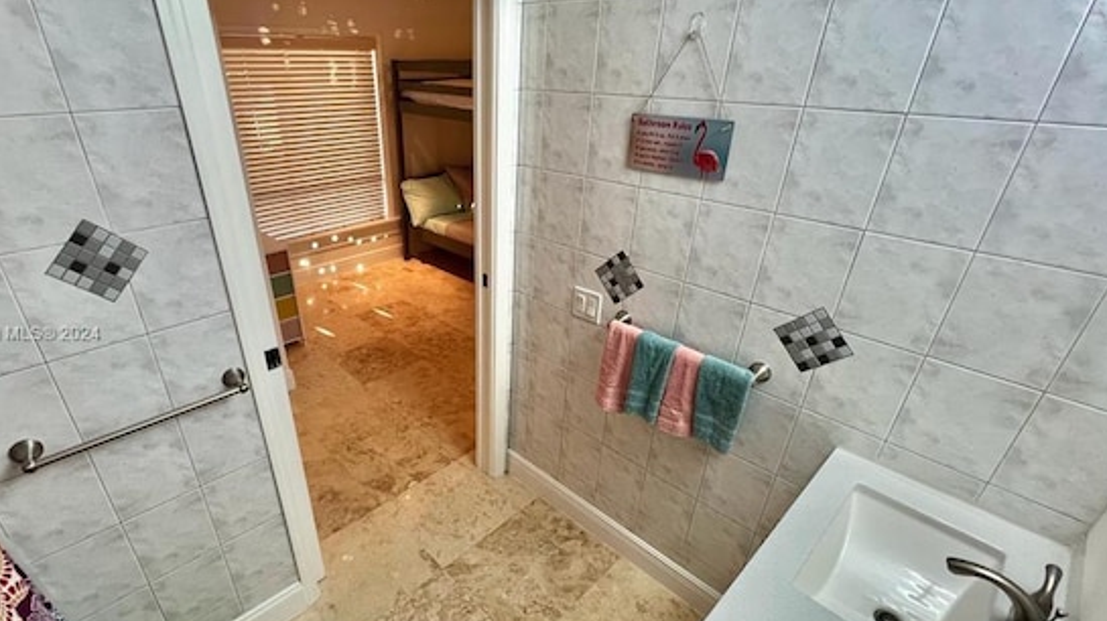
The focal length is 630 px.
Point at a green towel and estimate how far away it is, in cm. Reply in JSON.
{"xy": [720, 400], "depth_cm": 178.0}
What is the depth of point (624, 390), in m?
2.028
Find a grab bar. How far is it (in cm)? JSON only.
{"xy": [35, 447], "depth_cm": 144.0}
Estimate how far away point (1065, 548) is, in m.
1.403
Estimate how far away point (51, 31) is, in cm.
124.2
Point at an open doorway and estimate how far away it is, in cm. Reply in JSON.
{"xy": [228, 183], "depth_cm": 153.5}
